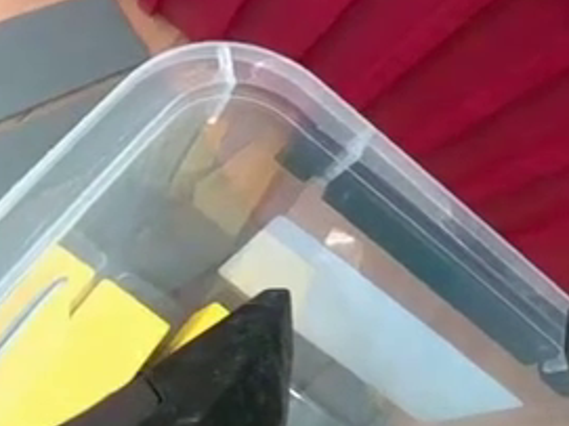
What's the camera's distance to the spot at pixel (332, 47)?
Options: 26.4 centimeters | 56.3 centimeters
26.4 centimeters
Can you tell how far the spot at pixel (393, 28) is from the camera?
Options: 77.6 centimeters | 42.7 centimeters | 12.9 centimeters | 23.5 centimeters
23.5 centimeters
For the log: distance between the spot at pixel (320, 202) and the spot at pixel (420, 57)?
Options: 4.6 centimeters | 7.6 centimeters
7.6 centimeters
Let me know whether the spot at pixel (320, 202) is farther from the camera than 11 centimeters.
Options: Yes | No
Yes
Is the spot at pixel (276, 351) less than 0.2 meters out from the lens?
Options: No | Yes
Yes
